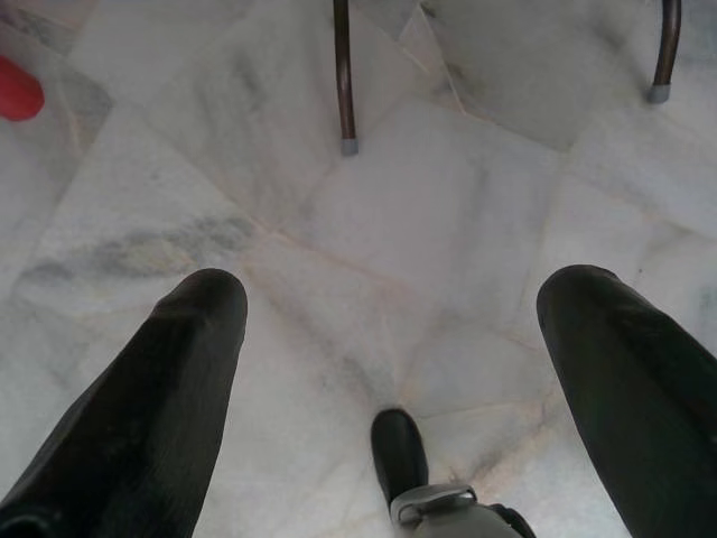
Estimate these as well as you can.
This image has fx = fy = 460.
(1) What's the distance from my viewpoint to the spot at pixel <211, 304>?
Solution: Maybe 8.3 cm.
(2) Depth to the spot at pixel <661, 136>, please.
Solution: Looks like 63.3 cm.
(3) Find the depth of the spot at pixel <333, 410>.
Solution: It's roughly 61.3 cm from the lens.
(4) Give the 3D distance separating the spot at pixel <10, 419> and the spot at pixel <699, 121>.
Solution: approx 107.2 cm
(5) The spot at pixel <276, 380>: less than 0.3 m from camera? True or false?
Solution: False
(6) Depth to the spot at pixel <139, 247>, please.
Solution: Roughly 66.4 cm.
